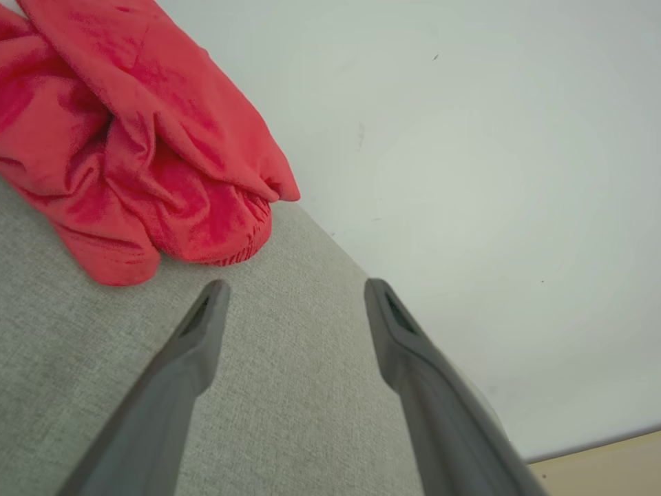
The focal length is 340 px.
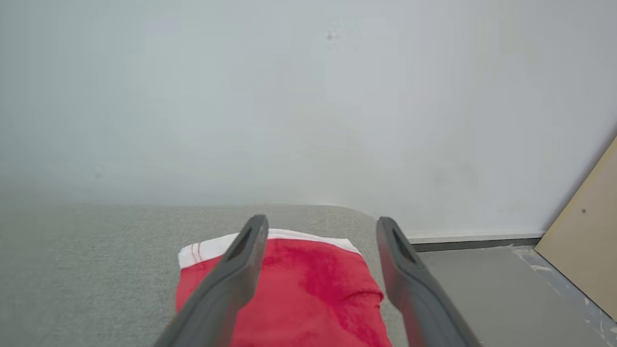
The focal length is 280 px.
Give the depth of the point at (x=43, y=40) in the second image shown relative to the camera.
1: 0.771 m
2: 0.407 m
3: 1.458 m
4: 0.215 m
2
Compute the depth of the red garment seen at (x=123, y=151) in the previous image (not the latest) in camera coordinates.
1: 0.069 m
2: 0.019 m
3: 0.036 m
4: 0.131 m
4
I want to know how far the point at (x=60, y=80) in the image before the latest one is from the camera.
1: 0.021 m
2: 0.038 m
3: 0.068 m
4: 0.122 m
4
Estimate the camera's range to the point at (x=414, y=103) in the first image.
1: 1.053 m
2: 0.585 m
2
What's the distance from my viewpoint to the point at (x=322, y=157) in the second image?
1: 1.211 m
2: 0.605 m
2
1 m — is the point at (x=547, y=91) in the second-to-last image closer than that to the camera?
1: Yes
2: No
1
